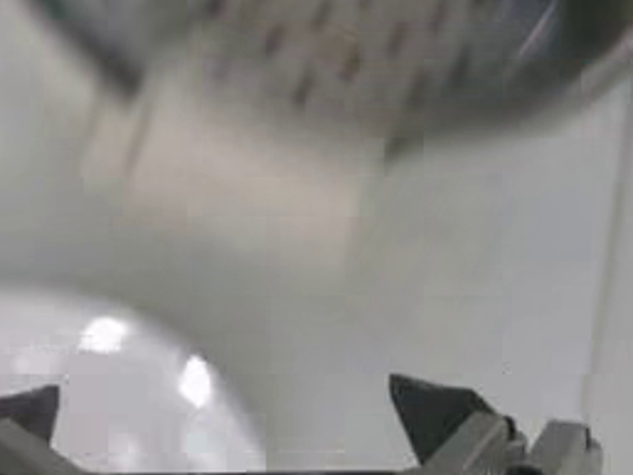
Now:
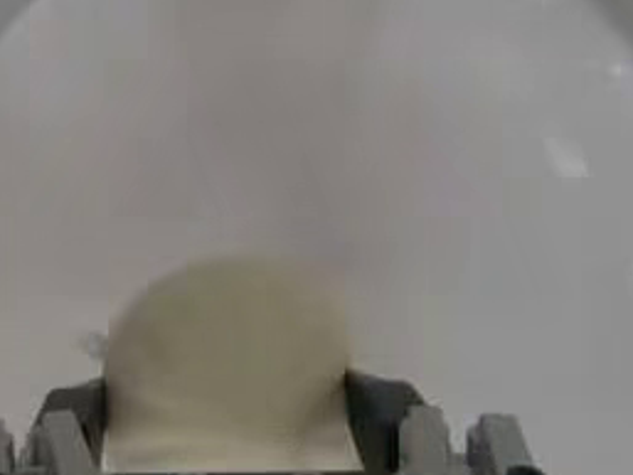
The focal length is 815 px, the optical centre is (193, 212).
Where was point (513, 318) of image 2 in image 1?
out of view
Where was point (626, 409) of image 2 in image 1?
out of view
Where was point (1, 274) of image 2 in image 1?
out of view
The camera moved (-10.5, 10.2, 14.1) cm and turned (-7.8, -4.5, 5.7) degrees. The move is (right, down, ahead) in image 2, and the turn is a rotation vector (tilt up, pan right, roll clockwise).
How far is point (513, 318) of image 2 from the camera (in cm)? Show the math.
In image 1: out of view, so can't triangulate
Estimated depth ~ 32.2 cm
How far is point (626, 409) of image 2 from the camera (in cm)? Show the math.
In image 1: out of view, so can't triangulate
Estimated depth ~ 33.6 cm
